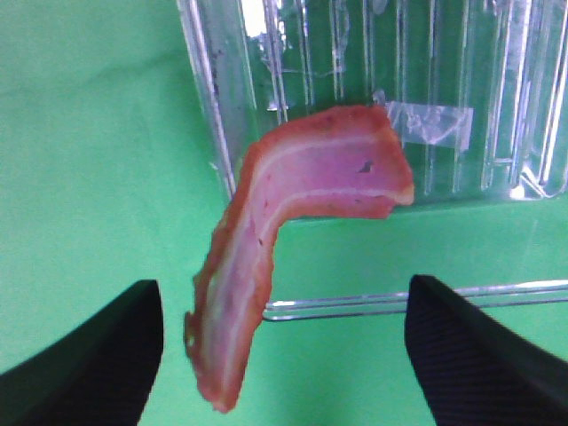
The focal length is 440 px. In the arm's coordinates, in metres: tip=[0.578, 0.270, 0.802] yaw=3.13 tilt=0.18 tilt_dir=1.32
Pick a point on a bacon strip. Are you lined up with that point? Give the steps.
Bacon strip: at (334, 161)
Where the gripper would land: (286, 198)
Offset right in the picture: about 0.018 m
Offset up in the picture: about 0.013 m
Picture right, in the arm's axes = (cos(yaw), sin(yaw)) = (cos(3.13), sin(3.13)) = (-1.000, 0.012)
Picture up, in the arm's axes = (-sin(yaw), cos(yaw)) = (-0.012, -1.000)
Move = offset right * picture right + offset up * picture up = 0.018 * (-1.000, 0.012) + 0.013 * (-0.012, -1.000) = (-0.018, -0.013) m
Target = tip + move = (0.578, 0.270) + (-0.018, -0.013) = (0.560, 0.257) m
Length of the move = sqrt((-0.018)^2 + (-0.013)^2) = 0.022 m
Lined up (within 0.02 m)? 0.022 >= 0.02, so no
